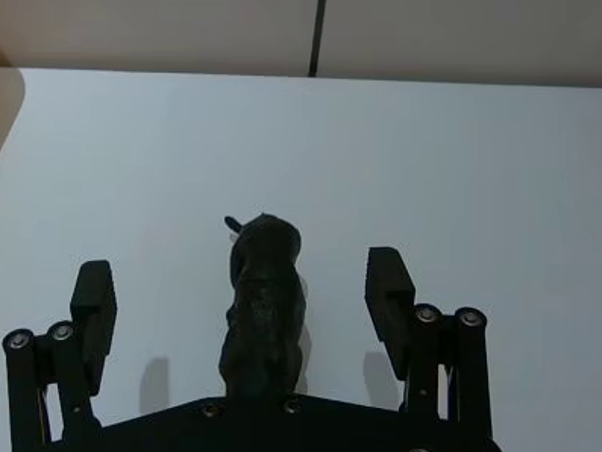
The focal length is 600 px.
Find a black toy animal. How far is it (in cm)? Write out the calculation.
Position in the image: (267, 305)
Edges: (231, 305), (305, 309)
Size in pixels = √((305 − 231)² + (309 − 305)²) = 74 px
Physical size ≈ 2.4 cm
Depth = focal length × physical size ÷ size in pixels = 600 × 2.4 ÷ 74 = 19.5 cm
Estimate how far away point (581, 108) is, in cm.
33.6
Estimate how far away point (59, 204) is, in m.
0.279
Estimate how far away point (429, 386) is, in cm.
13.7
